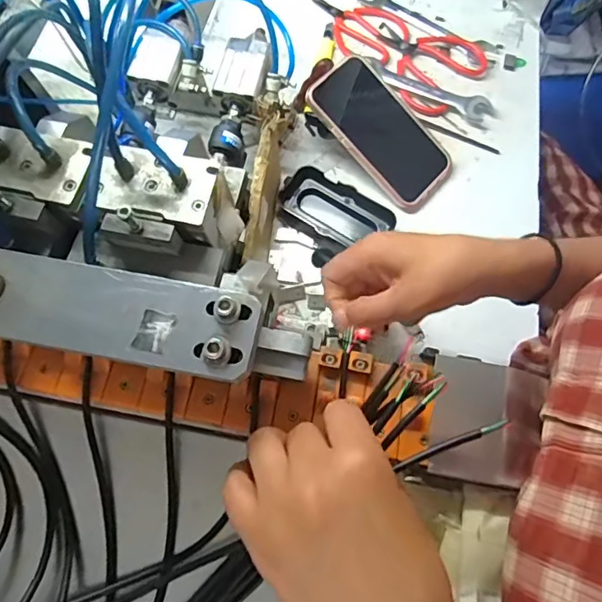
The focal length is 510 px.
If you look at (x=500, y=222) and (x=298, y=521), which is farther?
(x=500, y=222)

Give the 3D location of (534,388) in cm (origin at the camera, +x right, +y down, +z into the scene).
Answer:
(14.2, 4.9, 31.2)

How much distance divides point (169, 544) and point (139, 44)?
379 mm

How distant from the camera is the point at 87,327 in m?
0.250

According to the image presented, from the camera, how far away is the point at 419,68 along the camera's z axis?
0.521 m

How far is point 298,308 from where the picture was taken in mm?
461

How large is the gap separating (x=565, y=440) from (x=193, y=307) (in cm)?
19.1

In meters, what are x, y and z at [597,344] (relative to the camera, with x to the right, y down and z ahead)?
(0.155, 0.020, 0.263)

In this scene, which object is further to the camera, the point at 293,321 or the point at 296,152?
the point at 296,152

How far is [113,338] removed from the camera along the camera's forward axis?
0.248 m

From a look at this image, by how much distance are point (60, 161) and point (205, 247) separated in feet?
0.320

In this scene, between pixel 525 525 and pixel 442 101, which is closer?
pixel 525 525

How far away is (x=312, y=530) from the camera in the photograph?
21.8 cm

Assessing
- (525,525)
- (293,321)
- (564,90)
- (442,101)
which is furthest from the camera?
(564,90)

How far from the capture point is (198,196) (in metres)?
0.289

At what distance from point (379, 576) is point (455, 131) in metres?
0.428

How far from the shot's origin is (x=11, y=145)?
0.300 meters

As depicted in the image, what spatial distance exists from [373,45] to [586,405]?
17.55 inches

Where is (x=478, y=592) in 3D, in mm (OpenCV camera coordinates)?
(92, 144, 288)

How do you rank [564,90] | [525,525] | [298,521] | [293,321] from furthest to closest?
1. [564,90]
2. [293,321]
3. [525,525]
4. [298,521]

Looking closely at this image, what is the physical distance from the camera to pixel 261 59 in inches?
16.02

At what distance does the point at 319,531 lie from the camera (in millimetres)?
217

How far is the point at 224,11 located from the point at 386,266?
41.0cm
